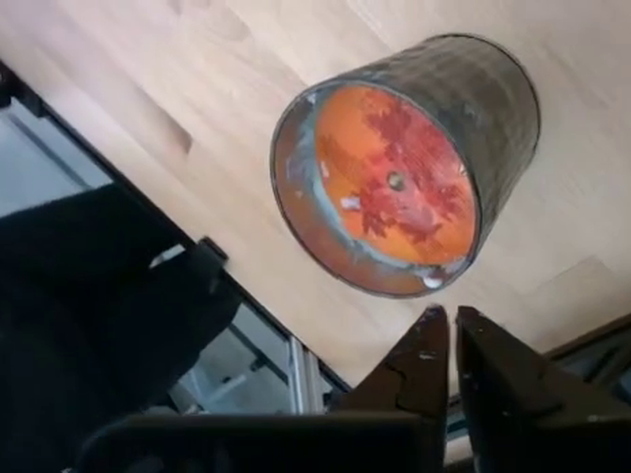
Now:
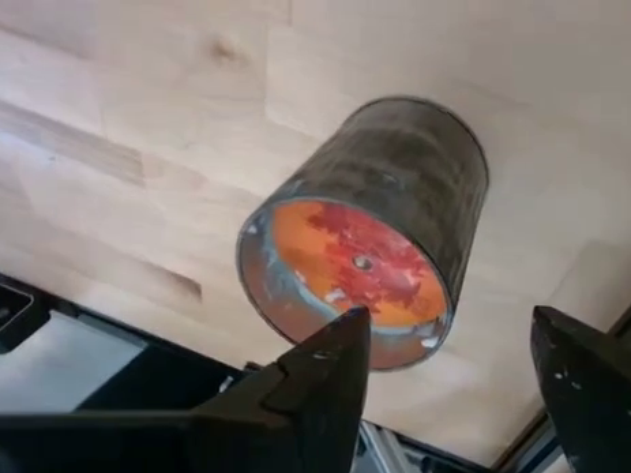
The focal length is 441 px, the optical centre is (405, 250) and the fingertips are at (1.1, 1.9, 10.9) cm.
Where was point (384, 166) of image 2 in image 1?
[468, 97]
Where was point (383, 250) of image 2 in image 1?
[425, 178]
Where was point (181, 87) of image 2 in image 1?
out of view
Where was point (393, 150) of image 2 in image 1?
[478, 87]
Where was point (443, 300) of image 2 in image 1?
[464, 252]
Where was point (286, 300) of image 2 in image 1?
[299, 187]
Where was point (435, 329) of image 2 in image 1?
[435, 274]
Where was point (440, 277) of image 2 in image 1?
[478, 229]
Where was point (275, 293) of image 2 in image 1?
[293, 176]
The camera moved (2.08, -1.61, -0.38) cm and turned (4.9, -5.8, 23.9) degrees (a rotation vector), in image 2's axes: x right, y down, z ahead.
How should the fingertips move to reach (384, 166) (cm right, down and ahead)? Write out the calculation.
In image 1: (468, 97)
Lens distortion: small
With the camera's turn undone = (468, 97) rotated by (-4.9, 5.8, -23.9) degrees = (451, 114)
Shift in x = 451 - 384 = 67 px
Pixels from centre = 451 - 405 = 46 px
Depth = (focal length * move right - pixels from centre * move ahead) / shift = (441 * 2.08 - 46 * (-0.38)) / 67 = (917.28 - (-17.48)) / 67 = 934.76 / 67 = 14.0 cm
Right of the camera = (x - centre x) * depth / focal length = (384 - 405) * 14.0 / 441 = -0.7 cm
Down from the camera = (y - centre y) * depth / focal length = (166 - 250) * 14.0 / 441 = -2.7 cm
Offset = (right, down, depth) - fingertips = (-0.7, -2.7, 14.0) - (1.1, 1.9, 10.9) = (-1.8, -4.6, 3.1) cm
Between the fingers? no
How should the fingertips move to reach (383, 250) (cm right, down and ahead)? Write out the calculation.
In image 1: (425, 178)
Lens distortion: small
With the camera's turn undone = (425, 178) rotated by (-4.9, 5.8, -23.9) degrees = (445, 204)
Shift in x = 445 - 383 = 62 px
Pixels from centre = 445 - 405 = 40 px
Depth = (focal length * move right - pixels from centre * move ahead) / shift = (441 * 2.08 - 40 * (-0.38)) / 62 = (917.28 - (-15.2)) / 62 = 932.48 / 62 = 15.0 cm
Right of the camera = (x - centre x) * depth / focal length = (383 - 405) * 15.0 / 441 = -0.7 cm
Down from the camera = (y - centre y) * depth / focal length = (250 - 250) * 15.0 / 441 = 0.0 cm
Offset = (right, down, depth) - fingertips = (-0.7, 0.0, 15.0) - (1.1, 1.9, 10.9) = (-1.8, -1.9, 4.1) cm
Between the fingers? no
